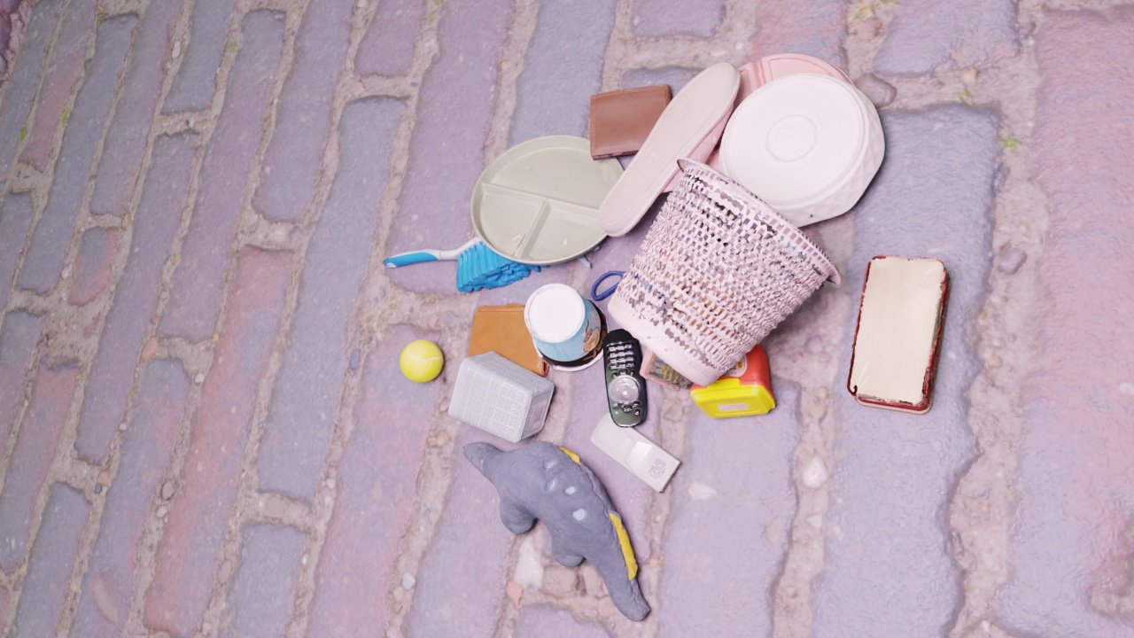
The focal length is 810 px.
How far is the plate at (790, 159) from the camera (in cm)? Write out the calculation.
Opposite edges: (742, 100), (866, 190)
Actual size parallel to the image plane ~ 19.1 cm
Apparent size = sqrt((866 - 742)**2 + (190 - 100)**2) = 153 px
Distance = focal length * actual size / apparent size = 810 * 19.1 / 153 = 101.1 cm
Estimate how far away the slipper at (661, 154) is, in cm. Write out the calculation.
Opposite edges: (729, 64), (613, 237)
Actual size parallel to the image plane ~ 27.9 cm
Apparent size = sqrt((729 - 613)**2 + (237 - 64)**2) = 208 px
Distance = focal length * actual size / apparent size = 810 * 27.9 / 208 = 108.6 cm
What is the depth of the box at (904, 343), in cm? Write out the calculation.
Opposite edges: (910, 258), (886, 408)
Actual size parallel to the image plane ~ 17.0 cm
Apparent size = sqrt((910 - 886)**2 + (408 - 258)**2) = 152 px
Distance = focal length * actual size / apparent size = 810 * 17.0 / 152 = 90.6 cm
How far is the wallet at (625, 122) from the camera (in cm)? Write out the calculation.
Opposite edges: (590, 100), (670, 100)
Actual size parallel to the image plane ~ 11.6 cm
Apparent size = 670 - 590 = 80 px
Distance = focal length * actual size / apparent size = 810 * 11.6 / 80 = 117.5 cm
